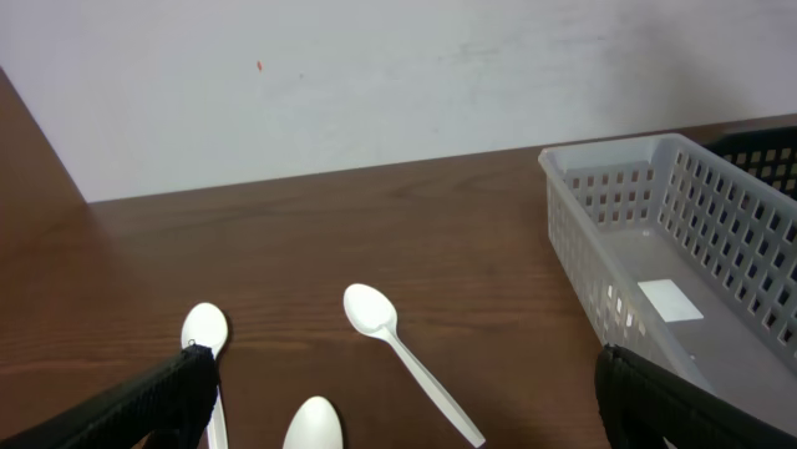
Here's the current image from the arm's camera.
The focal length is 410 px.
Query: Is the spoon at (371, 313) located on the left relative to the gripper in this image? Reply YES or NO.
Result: YES.
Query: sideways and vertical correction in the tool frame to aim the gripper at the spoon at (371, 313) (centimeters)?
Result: left: 2.4, down: 13.8
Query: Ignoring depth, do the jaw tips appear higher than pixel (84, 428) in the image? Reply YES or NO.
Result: YES.
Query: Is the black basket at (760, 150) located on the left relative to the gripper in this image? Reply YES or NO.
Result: NO.
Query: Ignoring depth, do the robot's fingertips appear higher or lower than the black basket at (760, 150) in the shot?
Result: Lower.
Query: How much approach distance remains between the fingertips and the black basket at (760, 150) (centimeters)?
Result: 27.0
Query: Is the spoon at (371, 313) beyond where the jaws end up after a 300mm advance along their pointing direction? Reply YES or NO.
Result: NO.
